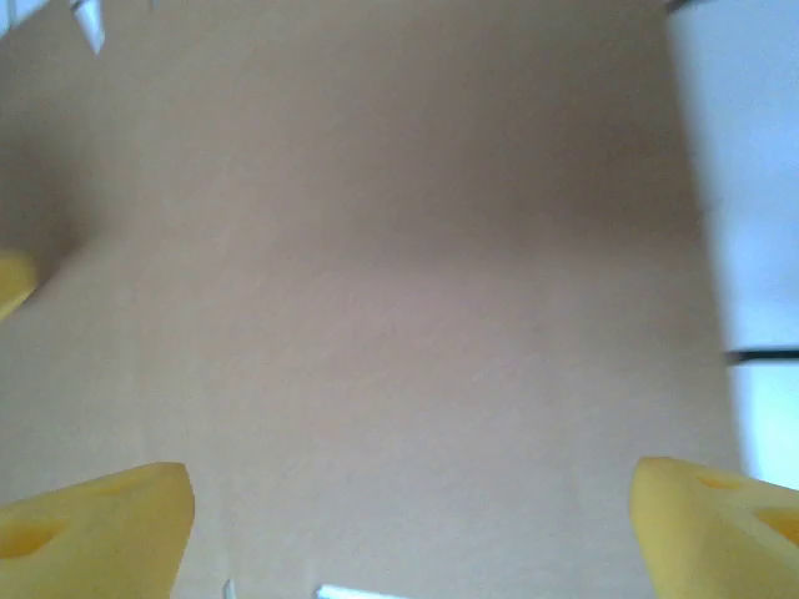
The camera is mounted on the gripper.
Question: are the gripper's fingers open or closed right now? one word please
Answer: open

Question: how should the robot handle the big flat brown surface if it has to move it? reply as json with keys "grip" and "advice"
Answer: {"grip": "by an edge", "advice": "pinch it gently and move slowly so it doesn't bend or crease"}

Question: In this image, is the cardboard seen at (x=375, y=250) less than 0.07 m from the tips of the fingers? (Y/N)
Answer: N

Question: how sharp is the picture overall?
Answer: pretty blurry and soft

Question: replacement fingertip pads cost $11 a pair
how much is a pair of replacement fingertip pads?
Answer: $11 a pair

